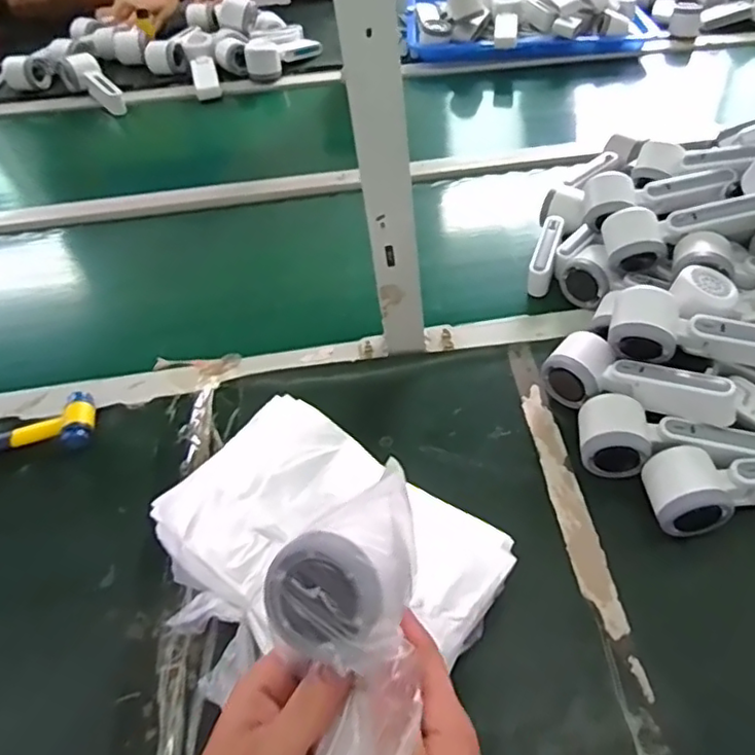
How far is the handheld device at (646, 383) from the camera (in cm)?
55.9
